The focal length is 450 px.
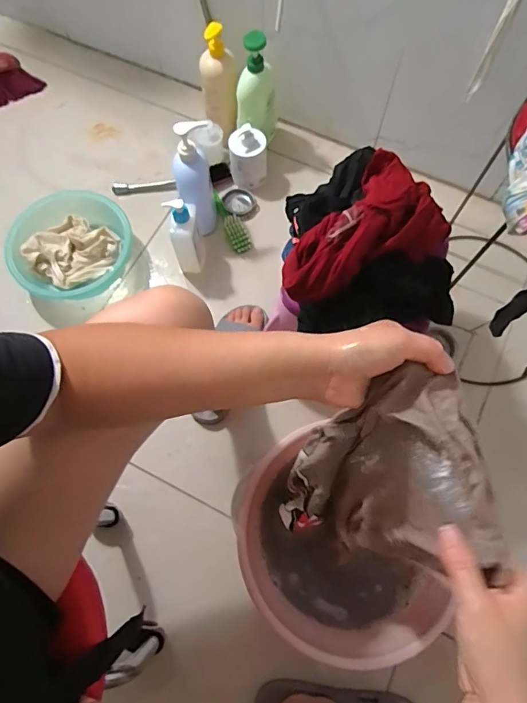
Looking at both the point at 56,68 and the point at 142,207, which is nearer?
the point at 142,207

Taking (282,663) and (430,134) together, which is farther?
(430,134)

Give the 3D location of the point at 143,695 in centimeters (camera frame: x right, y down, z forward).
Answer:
(-20.1, 57.6, 75.3)

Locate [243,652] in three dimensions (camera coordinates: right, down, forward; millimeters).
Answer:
(-36, 532, 796)

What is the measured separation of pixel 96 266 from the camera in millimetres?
1029

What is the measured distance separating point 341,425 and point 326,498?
19.7 cm

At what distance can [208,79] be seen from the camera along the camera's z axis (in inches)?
39.97

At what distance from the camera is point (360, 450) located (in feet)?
1.490

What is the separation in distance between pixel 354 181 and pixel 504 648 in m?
0.561

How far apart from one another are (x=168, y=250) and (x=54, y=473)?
2.283ft

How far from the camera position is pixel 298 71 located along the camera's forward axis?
1.053 meters

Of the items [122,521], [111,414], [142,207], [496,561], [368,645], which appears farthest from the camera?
[142,207]

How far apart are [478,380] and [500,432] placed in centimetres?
12.9

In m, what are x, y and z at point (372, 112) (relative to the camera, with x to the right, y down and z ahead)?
(0.259, -0.570, 1.073)

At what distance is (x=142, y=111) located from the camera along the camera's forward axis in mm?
1195

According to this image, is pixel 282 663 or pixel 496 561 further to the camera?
pixel 282 663

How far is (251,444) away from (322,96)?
0.838 meters

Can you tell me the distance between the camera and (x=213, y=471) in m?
0.909

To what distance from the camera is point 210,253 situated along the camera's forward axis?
1065 mm

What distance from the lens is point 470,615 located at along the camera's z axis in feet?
1.045

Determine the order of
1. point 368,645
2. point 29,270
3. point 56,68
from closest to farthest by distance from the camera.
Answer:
1. point 368,645
2. point 29,270
3. point 56,68

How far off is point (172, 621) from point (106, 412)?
61.4 centimetres

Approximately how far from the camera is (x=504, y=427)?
3.183ft
